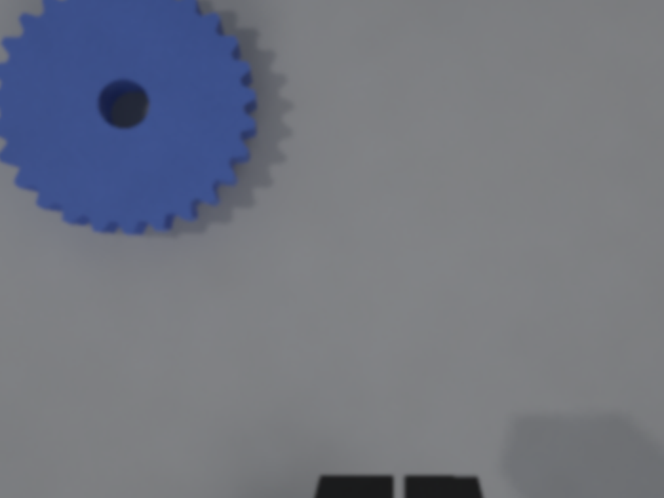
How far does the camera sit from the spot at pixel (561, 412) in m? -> Approx. 0.158 metres
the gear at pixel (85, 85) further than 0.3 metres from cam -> No
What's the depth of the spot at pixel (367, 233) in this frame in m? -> Approx. 0.156 metres
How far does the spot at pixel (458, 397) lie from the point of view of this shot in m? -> Approx. 0.157 metres
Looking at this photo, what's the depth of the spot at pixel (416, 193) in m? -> Approx. 0.156 metres
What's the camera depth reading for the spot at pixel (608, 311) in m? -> Approx. 0.159 metres
